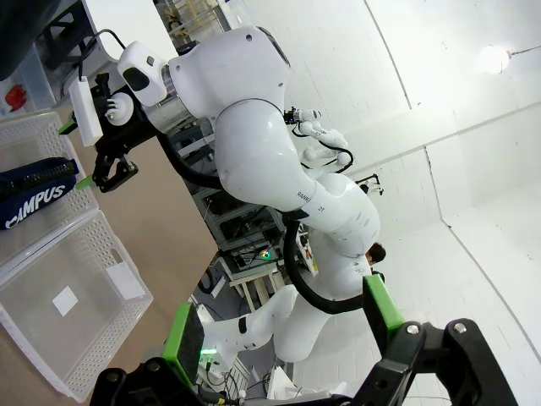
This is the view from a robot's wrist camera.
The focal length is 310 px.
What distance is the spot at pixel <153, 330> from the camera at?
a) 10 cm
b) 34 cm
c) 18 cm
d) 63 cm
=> d
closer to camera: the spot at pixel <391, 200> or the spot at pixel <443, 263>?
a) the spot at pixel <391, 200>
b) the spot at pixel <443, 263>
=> b
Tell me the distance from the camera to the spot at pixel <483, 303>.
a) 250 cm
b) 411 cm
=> a
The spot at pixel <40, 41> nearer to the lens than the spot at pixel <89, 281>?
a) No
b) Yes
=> a
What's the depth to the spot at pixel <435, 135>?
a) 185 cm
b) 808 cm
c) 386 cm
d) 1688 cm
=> c
